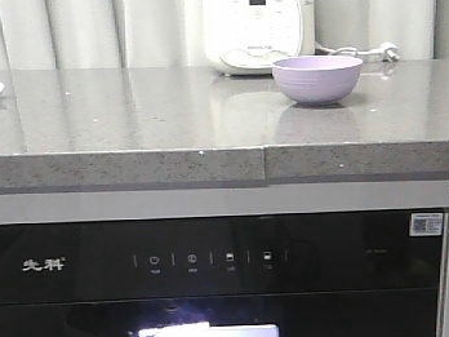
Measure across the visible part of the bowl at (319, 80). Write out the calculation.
Actual span ≈ 11.5 cm
Edges: (275, 80), (356, 80)
Apparent span = 356 − 275 = 81 px
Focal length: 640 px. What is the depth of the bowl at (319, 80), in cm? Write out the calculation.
Depth = focal length × actual span / apparent span = 640 × 11.5 / 81 = 90.9 cm
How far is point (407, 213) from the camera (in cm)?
79.3
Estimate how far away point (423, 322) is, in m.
0.851
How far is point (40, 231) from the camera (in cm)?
78.5
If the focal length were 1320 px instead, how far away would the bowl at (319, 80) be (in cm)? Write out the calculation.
Depth = focal length × actual span / apparent span = 1320 × 11.5 / 81 = 187.4 cm
